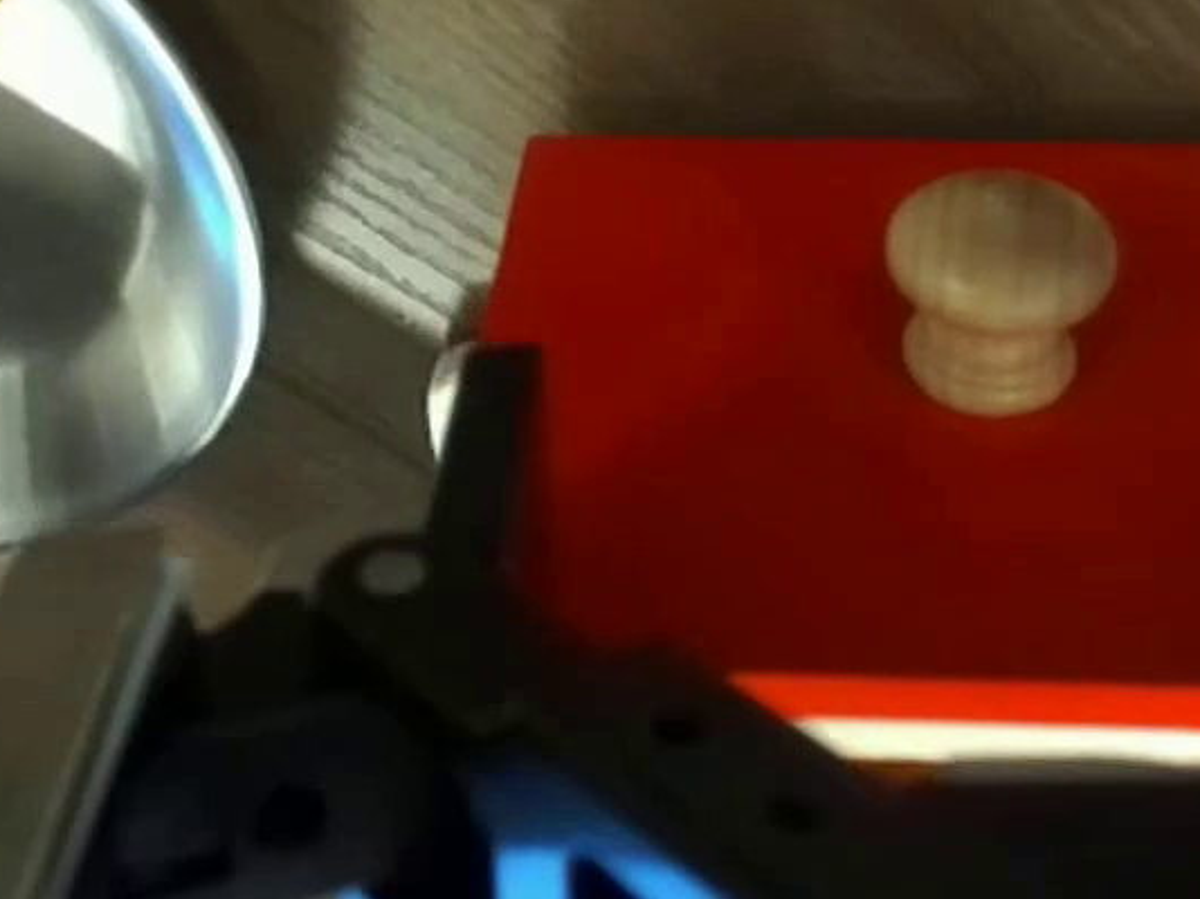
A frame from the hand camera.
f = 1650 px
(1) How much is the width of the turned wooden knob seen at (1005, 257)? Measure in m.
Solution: About 0.021 metres
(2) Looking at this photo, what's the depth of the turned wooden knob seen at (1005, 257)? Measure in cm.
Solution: About 17.3 centimetres
